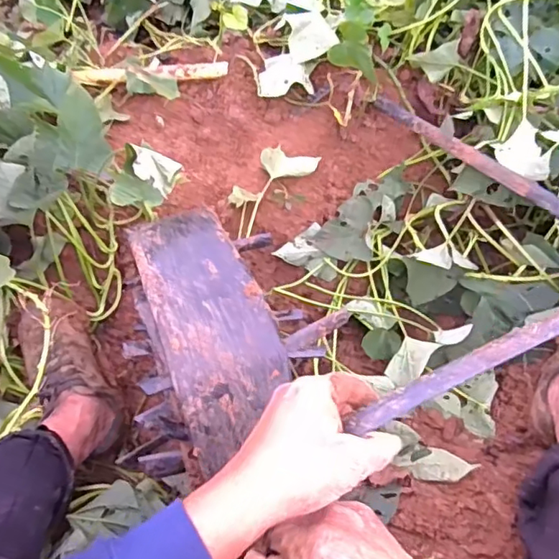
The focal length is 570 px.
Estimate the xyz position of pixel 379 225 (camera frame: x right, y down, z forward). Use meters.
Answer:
(0.173, -0.092, 0.976)

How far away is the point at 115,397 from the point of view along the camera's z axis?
83.8 cm

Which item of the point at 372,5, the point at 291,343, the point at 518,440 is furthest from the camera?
the point at 372,5

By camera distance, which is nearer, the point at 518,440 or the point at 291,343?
the point at 291,343

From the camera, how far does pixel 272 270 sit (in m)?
0.978

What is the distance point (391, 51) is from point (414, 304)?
0.454 meters

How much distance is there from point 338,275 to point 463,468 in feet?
1.209

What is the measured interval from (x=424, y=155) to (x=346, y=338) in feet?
1.157

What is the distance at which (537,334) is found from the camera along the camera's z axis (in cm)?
43.9

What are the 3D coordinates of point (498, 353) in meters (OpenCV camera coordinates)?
(0.167, 0.056, 0.433)

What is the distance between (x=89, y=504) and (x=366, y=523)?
0.484 meters

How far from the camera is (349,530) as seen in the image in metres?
0.403

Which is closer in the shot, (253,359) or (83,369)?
(253,359)

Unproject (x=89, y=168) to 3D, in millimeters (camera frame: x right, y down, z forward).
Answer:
(-272, -159, 811)

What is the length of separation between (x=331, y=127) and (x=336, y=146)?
1.41 inches

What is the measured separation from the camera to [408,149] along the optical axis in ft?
3.328

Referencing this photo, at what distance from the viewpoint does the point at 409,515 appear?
2.412 ft

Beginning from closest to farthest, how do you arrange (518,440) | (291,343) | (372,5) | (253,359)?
(253,359)
(291,343)
(518,440)
(372,5)

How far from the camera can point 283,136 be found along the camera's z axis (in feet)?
3.257

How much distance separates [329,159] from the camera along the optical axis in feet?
3.325

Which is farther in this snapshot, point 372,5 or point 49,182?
point 372,5

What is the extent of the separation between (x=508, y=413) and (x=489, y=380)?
0.184 ft

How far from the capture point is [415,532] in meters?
0.724
